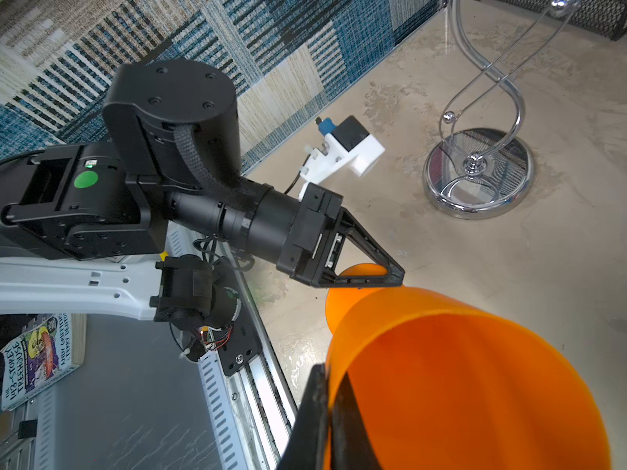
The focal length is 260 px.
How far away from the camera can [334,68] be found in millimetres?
621

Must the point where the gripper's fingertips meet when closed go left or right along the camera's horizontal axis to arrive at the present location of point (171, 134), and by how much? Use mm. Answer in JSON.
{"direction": "left", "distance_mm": 79}

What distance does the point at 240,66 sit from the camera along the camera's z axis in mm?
530

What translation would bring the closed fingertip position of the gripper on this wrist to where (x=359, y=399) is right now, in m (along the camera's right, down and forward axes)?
(0.018, 0.024, 0.032)

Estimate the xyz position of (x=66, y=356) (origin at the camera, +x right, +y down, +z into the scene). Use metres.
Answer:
(-0.500, 0.230, 0.567)

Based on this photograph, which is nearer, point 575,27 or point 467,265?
point 467,265

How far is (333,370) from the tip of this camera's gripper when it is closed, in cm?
1.6

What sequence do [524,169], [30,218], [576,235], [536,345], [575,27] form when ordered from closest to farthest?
[536,345] → [30,218] → [576,235] → [524,169] → [575,27]

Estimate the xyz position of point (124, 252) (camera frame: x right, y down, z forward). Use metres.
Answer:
(-0.139, 0.012, 0.204)

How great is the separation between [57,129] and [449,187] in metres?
0.652

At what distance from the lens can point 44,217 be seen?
0.566 feet

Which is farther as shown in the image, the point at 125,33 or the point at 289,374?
the point at 125,33

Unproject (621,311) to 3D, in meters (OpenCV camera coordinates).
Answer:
(0.338, 0.078, 0.272)

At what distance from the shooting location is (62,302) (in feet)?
0.998

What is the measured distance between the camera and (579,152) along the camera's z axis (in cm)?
34.8

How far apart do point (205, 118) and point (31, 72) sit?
0.482 metres

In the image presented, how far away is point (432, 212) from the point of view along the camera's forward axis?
402 millimetres

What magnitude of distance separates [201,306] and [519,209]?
457mm

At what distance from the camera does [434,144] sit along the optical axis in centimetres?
44.7

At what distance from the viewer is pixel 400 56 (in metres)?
0.563

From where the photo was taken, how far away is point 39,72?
1.367 ft

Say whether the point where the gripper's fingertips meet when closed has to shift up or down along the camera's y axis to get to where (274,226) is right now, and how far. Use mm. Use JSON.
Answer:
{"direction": "up", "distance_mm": 55}

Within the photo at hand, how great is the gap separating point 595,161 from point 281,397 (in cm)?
53.3

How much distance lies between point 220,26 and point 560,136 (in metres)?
0.577

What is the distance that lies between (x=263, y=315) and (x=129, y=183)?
0.317m

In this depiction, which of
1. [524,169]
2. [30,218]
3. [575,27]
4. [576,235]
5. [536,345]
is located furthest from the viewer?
[575,27]

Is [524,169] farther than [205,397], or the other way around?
[205,397]
